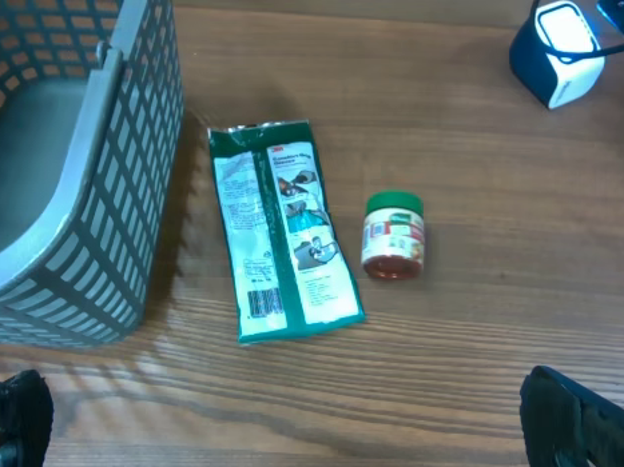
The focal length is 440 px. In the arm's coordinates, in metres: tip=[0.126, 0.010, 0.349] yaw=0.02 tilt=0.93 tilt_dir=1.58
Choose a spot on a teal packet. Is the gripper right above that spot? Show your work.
Teal packet: pixel (293, 280)
Going straight down, the gripper lands at: (284, 446)
Gap right in the image ~ 0.006 m
Gap up in the image ~ 0.168 m
Image right, in the arm's axes = (cos(yaw), sin(yaw)) = (cos(0.02), sin(0.02)) = (1.000, 0.020)
Image up, in the arm's axes = (-sin(yaw), cos(yaw)) = (-0.020, 1.000)
Move = gap right * image right + gap up * image up = 0.006 * (1.000, 0.020) + 0.168 * (-0.020, 1.000) = (0.003, 0.168) m
Target = tip + move = (0.126, 0.010) + (0.003, 0.168) = (0.129, 0.178) m
Length of the move = sqrt(0.003**2 + 0.168**2) = 0.168 m
Lined up (within 0.02 m)? 0.168 >= 0.02, so no
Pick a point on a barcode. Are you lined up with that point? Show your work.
Barcode: pixel (263, 299)
Going straight down, the gripper lands at: (284, 446)
Gap right in the image ~ -0.026 m
Gap up in the image ~ 0.146 m
Image right, in the arm's axes = (cos(yaw), sin(yaw)) = (cos(0.02), sin(0.02)) = (1.000, 0.020)
Image up, in the arm's axes = (-sin(yaw), cos(yaw)) = (-0.020, 1.000)
Move = gap right * image right + gap up * image up = -0.026 * (1.000, 0.020) + 0.146 * (-0.020, 1.000) = (-0.029, 0.145) m
Target = tip + move = (0.126, 0.010) + (-0.029, 0.145) = (0.097, 0.155) m
Length of the move = sqrt((-0.029)**2 + 0.145**2) = 0.148 m
Lined up (within 0.02 m)? 0.148 >= 0.02, so no
